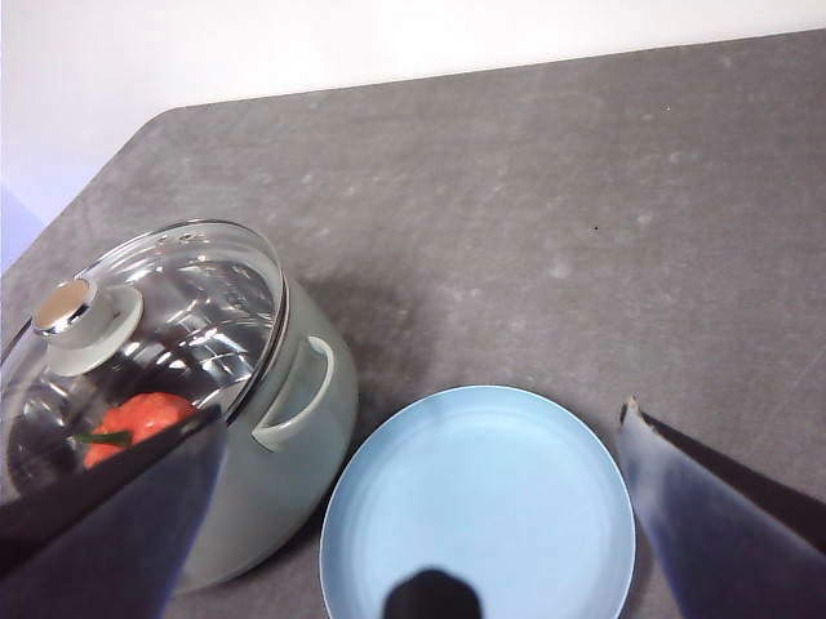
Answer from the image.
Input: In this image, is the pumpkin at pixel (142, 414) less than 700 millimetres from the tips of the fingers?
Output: Yes.
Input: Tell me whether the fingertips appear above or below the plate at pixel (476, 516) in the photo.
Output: Above.
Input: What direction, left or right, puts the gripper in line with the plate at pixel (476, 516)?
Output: Right.
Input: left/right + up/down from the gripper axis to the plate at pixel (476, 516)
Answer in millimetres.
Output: 36 millimetres to the right / 200 millimetres down.
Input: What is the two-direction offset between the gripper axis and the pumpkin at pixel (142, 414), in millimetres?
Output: 191 millimetres to the left / 140 millimetres down.
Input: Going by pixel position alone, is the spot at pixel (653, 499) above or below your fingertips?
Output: Below.
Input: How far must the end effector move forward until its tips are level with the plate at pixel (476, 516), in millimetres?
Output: Approximately 199 millimetres.
